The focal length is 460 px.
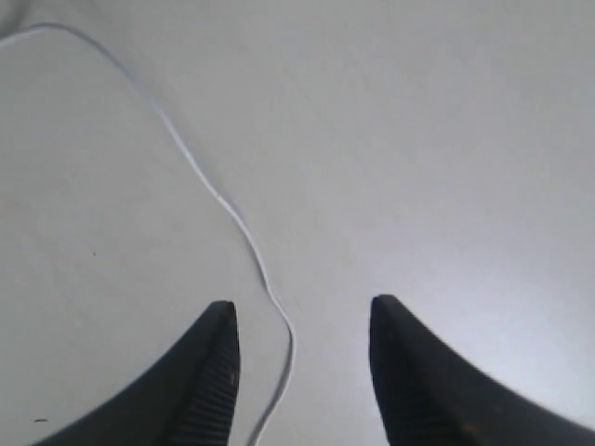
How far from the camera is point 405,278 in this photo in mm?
212

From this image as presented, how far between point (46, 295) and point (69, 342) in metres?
0.03

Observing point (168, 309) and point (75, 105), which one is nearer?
point (75, 105)

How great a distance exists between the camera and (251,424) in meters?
0.23

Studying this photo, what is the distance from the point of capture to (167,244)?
18.9 centimetres

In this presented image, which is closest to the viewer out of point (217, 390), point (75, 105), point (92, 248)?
point (217, 390)

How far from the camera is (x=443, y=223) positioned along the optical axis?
0.667ft

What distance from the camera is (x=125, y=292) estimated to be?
0.639ft

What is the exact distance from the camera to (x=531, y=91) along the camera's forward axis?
0.609ft

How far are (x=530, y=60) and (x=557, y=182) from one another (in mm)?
57

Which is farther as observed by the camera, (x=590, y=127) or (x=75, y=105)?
(x=590, y=127)

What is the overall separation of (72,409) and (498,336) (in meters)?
0.21

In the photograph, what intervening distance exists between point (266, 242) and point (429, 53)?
3.89 inches

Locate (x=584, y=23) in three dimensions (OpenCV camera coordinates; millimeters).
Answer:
(110, -70, 177)

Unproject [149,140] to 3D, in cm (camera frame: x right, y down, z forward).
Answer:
(-5.5, -2.4, 17.1)

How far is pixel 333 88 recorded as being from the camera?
173 millimetres

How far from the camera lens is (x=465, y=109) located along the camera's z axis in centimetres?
18.4

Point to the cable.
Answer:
[240, 224]
